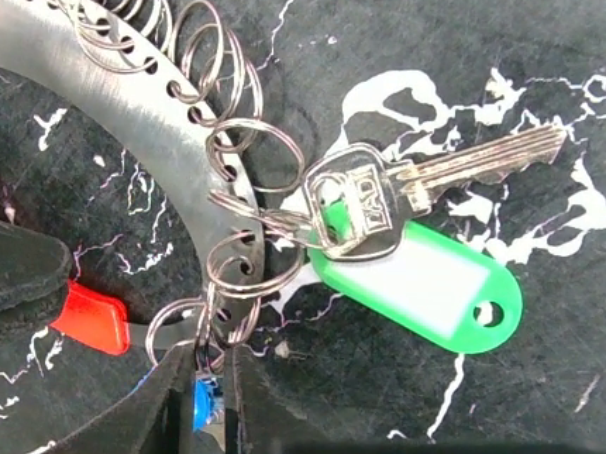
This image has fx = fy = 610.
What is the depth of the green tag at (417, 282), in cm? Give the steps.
True size ≈ 2.0 cm
Edge pixels: (396, 322), (443, 235)
Size in pixels = √((443 - 396)² + (322 - 235)²) = 99 px
Depth = focal length · true size / size in pixels = 610 · 2.0 / 99 = 12.3 cm
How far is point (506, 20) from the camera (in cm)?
11.3
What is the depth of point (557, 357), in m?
0.128
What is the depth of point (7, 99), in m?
0.178
